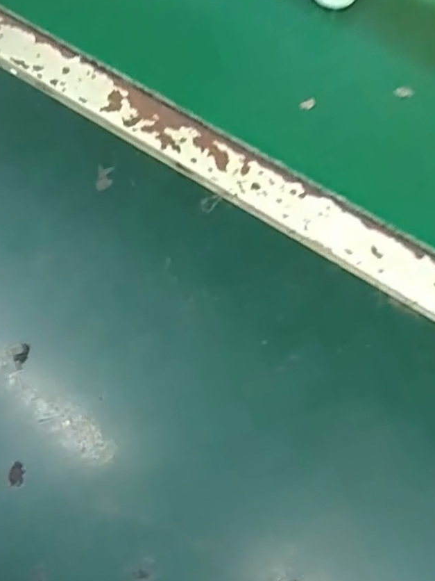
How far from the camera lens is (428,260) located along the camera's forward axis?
40.4 cm

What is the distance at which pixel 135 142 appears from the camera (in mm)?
417

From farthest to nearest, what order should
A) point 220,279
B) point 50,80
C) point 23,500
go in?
point 50,80
point 220,279
point 23,500

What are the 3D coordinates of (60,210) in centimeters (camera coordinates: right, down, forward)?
(-11.7, -5.9, 38.8)

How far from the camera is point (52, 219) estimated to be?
1.260ft

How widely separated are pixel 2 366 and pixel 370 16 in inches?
17.13

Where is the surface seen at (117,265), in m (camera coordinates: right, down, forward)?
(-0.071, -0.018, 0.375)

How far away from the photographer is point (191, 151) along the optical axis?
16.41 inches

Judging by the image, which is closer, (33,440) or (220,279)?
(33,440)

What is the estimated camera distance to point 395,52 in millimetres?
484

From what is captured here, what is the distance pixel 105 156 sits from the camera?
0.41 m

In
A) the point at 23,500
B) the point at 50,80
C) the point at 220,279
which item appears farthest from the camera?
the point at 50,80

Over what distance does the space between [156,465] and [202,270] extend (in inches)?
5.15

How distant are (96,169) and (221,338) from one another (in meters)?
0.16

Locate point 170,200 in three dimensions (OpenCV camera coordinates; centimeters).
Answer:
(-3.6, -6.7, 39.9)

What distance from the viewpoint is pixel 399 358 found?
36.7 cm

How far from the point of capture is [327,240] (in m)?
0.40

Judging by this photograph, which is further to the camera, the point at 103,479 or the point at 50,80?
the point at 50,80

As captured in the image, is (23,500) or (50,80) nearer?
(23,500)

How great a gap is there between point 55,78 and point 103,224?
14.7 centimetres

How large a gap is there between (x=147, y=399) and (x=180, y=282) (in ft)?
0.27

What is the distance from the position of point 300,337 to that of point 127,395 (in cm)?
11.9

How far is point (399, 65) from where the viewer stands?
47.9 centimetres
